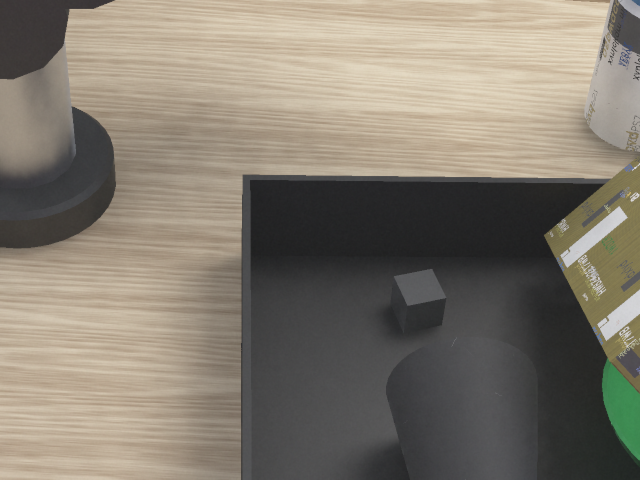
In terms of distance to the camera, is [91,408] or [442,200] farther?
[442,200]

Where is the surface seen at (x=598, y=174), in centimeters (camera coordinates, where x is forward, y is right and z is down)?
(105.9, 21.0, -4.9)

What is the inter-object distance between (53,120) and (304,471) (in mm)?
292

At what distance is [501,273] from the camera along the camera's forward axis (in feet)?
3.206

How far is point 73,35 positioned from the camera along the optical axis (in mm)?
1146

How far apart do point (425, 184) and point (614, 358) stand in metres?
0.240

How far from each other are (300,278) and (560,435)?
0.208 meters

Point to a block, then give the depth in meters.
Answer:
(418, 300), 0.919 meters

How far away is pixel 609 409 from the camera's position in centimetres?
84.0

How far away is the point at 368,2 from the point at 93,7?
0.403 metres

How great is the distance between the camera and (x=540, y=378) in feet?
2.994

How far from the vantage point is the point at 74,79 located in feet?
3.631

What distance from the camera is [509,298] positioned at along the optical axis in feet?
3.153

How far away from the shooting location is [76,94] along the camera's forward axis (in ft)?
3.590

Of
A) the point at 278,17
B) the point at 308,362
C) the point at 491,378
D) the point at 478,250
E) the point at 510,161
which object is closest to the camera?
the point at 491,378

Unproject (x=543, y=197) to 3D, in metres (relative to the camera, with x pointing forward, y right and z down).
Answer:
(0.948, 0.151, -0.029)

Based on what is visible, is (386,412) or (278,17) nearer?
(386,412)

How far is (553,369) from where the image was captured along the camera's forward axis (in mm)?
918
